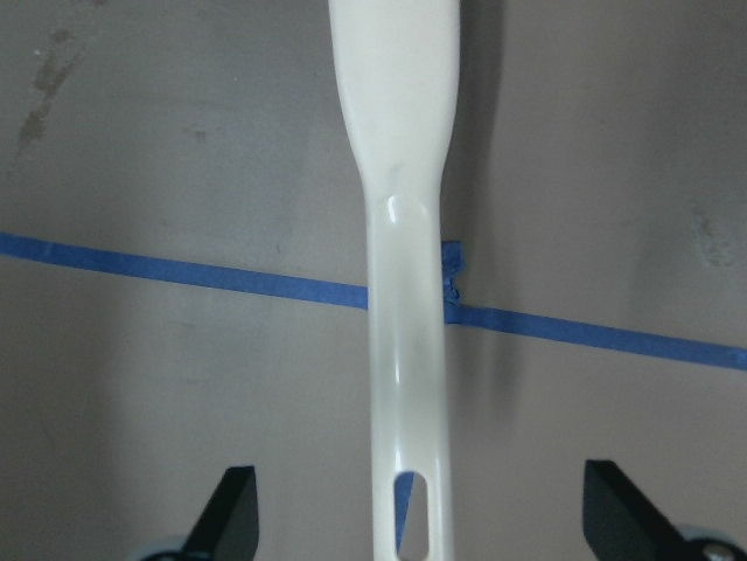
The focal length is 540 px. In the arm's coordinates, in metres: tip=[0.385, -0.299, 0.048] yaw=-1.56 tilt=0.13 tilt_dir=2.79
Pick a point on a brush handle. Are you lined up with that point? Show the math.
Brush handle: pixel (395, 46)
Spot straight below the gripper: (412, 394)
Error right in the picture ≈ -0.006 m
Error up in the picture ≈ 0.128 m
Picture right, in the arm's axes = (cos(yaw), sin(yaw)) = (cos(-1.56), sin(-1.56)) = (0.011, -1.000)
Picture up, in the arm's axes = (-sin(yaw), cos(yaw)) = (1.000, 0.011)
Move = error right × picture right + error up × picture up = -0.006 × (0.011, -1.000) + 0.128 × (1.000, 0.011) = (0.128, 0.007) m
New position = tip + move = (0.385, -0.299) + (0.128, 0.007) = (0.513, -0.292) m
Distance to move = √(0.128² + 0.007²) = 0.128 m
Lined up (within 0.02 m)? 0.128 ≥ 0.02, so no
